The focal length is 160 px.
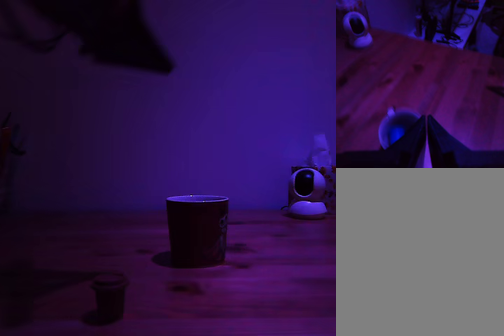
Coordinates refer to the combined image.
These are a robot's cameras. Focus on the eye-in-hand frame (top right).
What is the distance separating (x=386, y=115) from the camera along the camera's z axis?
39.5 centimetres

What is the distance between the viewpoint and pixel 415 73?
496mm

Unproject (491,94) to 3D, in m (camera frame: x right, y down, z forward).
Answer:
(0.196, 0.027, 0.434)

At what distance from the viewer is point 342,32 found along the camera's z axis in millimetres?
628

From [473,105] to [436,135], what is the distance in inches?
13.62

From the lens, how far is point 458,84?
46.1cm

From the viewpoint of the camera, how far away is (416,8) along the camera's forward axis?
47.48 inches

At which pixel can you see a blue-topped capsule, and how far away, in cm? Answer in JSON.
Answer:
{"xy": [397, 134], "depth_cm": 30.4}

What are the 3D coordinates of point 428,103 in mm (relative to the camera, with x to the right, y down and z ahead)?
(24, 52, 417)

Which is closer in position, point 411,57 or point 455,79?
point 455,79

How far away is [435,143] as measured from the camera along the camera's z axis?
0.277 ft

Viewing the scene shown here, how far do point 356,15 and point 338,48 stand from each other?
0.15 m

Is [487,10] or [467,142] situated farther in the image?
[487,10]

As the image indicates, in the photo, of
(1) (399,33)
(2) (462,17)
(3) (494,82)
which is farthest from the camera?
(2) (462,17)

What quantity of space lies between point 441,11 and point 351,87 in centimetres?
128.8

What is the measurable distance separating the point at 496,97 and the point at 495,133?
10.8 centimetres

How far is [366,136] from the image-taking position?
35.8cm

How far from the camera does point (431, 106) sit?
41.0 centimetres
